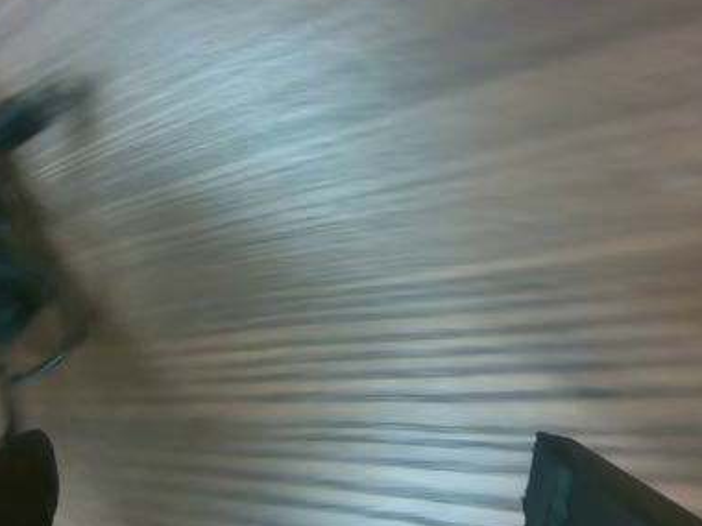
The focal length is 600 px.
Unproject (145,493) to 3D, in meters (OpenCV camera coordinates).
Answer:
(-0.077, 0.087, 0.221)

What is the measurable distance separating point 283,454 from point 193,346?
0.141ft

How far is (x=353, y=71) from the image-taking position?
0.431 ft

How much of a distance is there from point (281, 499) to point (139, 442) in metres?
0.065

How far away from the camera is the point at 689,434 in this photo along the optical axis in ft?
0.384

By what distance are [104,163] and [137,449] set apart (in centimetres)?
10.6

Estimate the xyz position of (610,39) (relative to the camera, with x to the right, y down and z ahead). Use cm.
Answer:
(4.4, -3.9, 10.5)

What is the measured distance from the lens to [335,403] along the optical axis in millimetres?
160

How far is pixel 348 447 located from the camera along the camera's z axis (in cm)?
16.2

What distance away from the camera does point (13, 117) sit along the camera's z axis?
202mm

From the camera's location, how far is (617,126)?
10.9cm

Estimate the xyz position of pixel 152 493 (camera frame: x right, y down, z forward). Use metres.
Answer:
(-0.074, 0.086, 0.218)

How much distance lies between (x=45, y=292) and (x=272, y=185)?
0.406 feet

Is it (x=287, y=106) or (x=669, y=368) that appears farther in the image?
(x=287, y=106)

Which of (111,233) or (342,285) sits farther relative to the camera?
(111,233)

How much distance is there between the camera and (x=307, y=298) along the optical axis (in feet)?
0.509

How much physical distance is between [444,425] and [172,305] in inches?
3.56

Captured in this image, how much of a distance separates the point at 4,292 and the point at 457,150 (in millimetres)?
196

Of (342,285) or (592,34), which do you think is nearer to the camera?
(592,34)

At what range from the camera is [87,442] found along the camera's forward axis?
0.766ft

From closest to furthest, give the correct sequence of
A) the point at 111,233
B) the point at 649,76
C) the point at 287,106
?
the point at 649,76, the point at 287,106, the point at 111,233

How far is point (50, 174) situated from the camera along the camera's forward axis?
19.9 centimetres

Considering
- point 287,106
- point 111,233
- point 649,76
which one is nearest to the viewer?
point 649,76
